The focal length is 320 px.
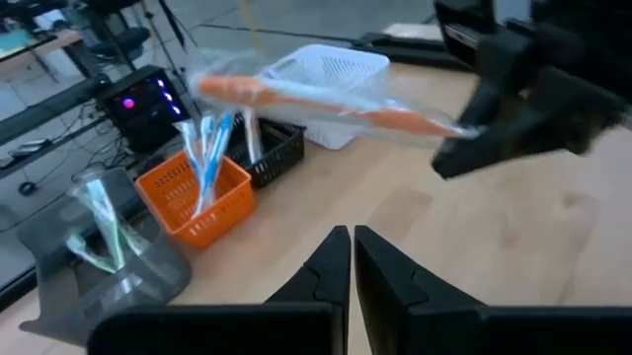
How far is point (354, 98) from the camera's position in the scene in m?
0.140

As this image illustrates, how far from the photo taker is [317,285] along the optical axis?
0.214ft

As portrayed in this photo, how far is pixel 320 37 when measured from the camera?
3.304 metres

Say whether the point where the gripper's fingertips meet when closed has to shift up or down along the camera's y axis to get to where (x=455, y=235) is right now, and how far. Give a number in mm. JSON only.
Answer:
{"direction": "down", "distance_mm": 37}

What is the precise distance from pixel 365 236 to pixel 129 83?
2627 millimetres

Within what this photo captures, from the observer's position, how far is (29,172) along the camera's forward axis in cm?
262.5

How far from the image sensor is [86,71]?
7.235ft

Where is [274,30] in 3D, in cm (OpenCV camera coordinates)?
(-53.9, -182.4, 384.9)

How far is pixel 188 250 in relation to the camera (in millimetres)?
400

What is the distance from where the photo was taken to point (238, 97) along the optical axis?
0.121 m

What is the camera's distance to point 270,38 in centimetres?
363.4

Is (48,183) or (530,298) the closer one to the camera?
(530,298)

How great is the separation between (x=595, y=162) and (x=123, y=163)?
266.7 centimetres

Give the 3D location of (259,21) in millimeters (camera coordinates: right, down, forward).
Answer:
(-789, -2122, 4225)

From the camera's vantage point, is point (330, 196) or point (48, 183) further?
point (48, 183)

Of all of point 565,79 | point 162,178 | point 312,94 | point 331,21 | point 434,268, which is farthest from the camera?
point 331,21

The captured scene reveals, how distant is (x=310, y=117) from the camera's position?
0.437 feet

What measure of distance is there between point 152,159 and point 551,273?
8.061 feet

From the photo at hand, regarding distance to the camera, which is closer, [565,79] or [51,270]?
[565,79]

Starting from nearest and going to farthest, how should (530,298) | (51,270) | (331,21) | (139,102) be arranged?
1. (530,298)
2. (51,270)
3. (139,102)
4. (331,21)

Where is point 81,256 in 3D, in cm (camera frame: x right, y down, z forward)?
(-30.6, 9.9, 40.9)

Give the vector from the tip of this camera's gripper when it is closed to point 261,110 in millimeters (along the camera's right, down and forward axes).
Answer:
(-33, -47, 19)

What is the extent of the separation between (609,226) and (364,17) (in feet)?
11.826

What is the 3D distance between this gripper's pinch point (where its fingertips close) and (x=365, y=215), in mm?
272

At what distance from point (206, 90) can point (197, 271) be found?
12.20 inches

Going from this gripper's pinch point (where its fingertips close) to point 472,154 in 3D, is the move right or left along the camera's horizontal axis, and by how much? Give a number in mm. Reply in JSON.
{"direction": "right", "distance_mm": 75}

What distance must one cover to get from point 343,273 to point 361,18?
3.806 metres
